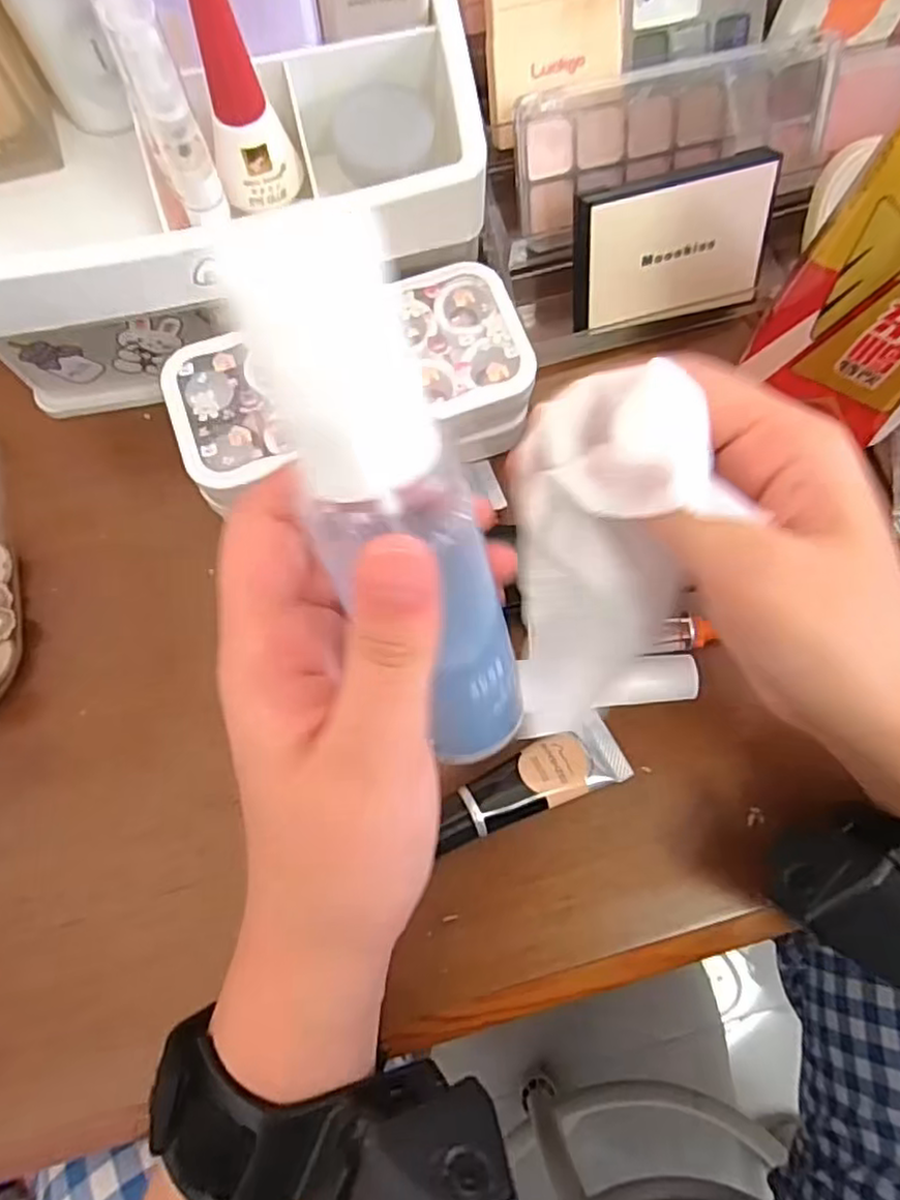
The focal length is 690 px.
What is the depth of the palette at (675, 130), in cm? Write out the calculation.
Opposite edges: (516, 177), (830, 101)
Real size: about 13.2 cm
Apparent size = sqrt((830 - 516)^2 + (177 - 101)^2) = 323 px
Distance = focal length * real size / apparent size = 690 * 13.2 / 323 = 28.2 cm
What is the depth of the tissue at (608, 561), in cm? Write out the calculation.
Opposite edges: (586, 376), (603, 706)
Real size: about 9.4 cm
Apparent size = sqrt((603 - 586)^2 + (706 - 376)^2) = 330 px
Distance = focal length * real size / apparent size = 690 * 9.4 / 330 = 19.7 cm
